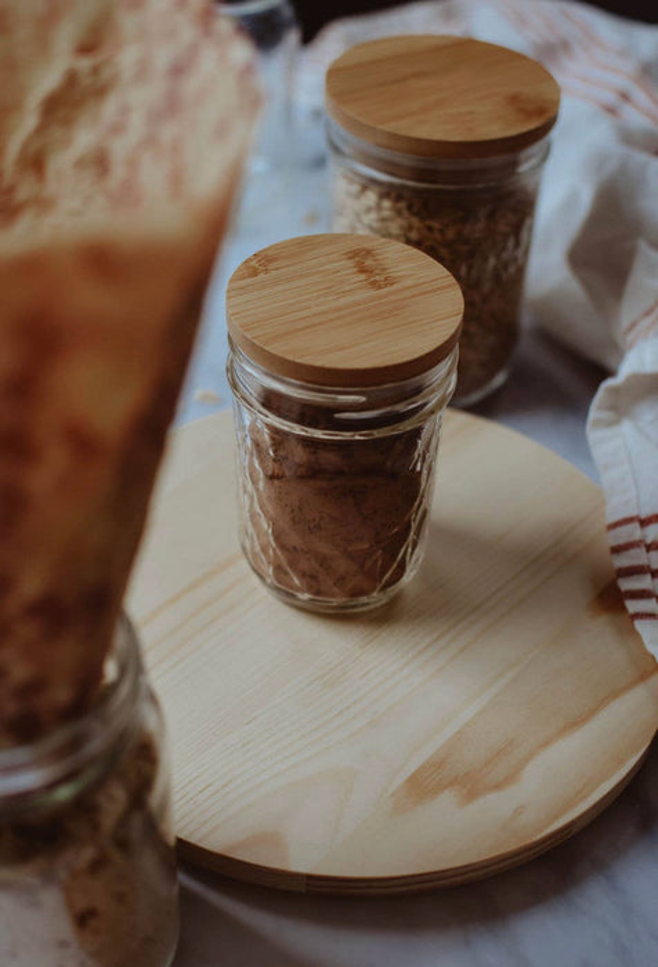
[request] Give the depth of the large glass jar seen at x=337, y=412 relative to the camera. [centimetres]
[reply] Maybe 49.2 cm.
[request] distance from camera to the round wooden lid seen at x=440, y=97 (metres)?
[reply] Roughly 0.598 m.
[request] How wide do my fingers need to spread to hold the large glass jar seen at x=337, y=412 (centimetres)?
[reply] It measures about 6.4 cm.
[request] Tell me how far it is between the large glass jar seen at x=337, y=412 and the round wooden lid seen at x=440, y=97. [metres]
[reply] That's roughly 0.165 m.
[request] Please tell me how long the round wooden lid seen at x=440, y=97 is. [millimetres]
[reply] 86 mm, roughly.
